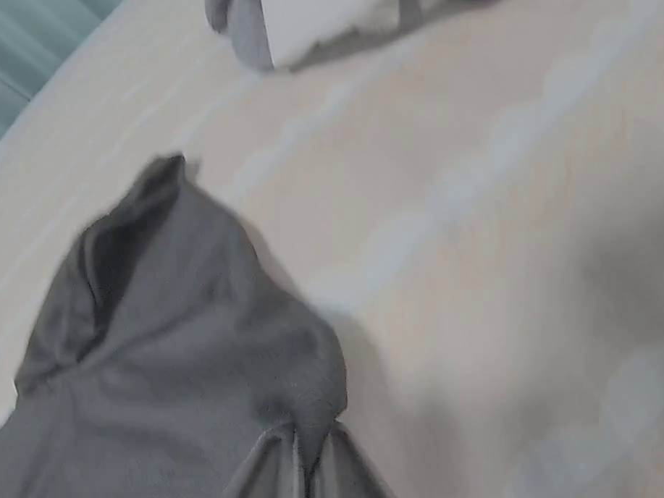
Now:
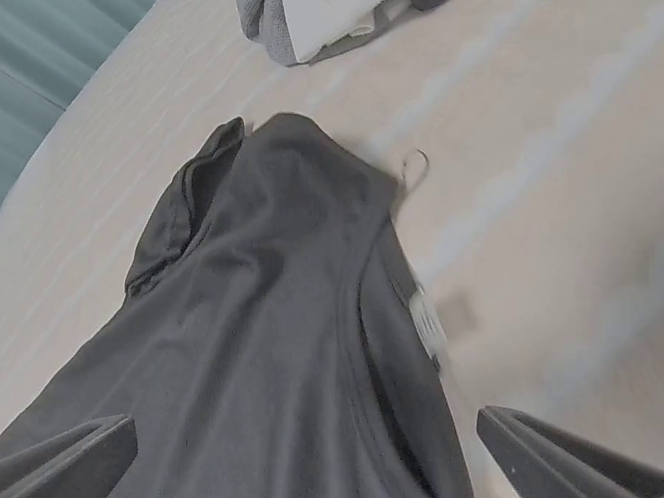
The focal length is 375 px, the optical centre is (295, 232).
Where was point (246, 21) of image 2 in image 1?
[212, 6]
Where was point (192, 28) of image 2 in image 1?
[160, 20]
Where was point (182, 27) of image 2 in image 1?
[150, 19]
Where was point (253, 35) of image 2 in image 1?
[220, 26]
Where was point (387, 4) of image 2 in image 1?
out of view
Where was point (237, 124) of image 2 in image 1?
[175, 163]
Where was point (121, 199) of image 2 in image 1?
[43, 234]
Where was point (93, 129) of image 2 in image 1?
[44, 132]
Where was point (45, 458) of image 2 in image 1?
on the gripper
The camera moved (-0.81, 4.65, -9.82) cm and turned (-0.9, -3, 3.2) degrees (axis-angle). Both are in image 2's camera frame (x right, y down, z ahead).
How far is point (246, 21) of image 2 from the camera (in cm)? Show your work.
Match in image 1: (212, 6)
Lens distortion: too large to triangulate
Depth ≈ 34.3 cm
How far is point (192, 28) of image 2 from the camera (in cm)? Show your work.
Match in image 1: (160, 20)
Lens distortion: too large to triangulate
Depth ≈ 54.8 cm
